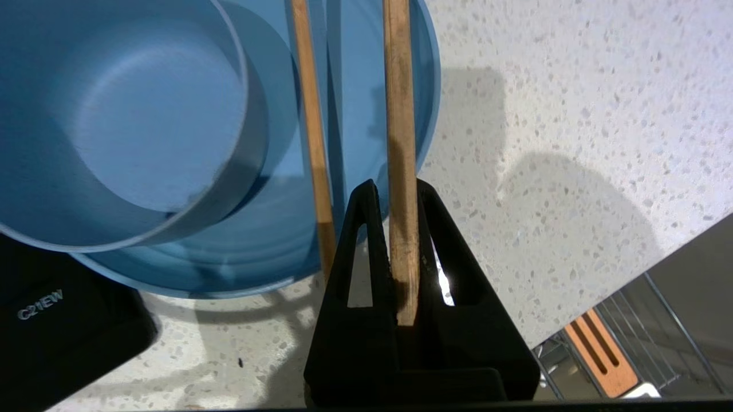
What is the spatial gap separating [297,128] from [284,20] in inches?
2.50

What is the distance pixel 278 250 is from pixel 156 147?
0.09 m

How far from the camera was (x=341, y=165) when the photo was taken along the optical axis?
201 millimetres

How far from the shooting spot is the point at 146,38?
0.20 meters

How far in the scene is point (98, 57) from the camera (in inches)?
7.79

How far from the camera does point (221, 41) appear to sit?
0.20 m

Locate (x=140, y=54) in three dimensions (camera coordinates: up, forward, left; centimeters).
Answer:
(8.8, 20.7, 12.7)

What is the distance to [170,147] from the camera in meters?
0.20

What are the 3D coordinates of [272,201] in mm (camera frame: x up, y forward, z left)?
(5, 200, 50)

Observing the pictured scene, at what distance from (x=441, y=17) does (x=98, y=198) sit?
22.0cm

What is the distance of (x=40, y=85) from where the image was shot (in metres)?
0.18

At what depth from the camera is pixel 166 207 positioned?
0.20 metres

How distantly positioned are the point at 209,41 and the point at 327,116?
0.08m

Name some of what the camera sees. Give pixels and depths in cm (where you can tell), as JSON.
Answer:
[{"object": "bowl", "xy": [115, 126], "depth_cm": 20.4}, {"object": "worktop", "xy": [572, 143]}]

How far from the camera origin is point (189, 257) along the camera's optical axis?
187mm
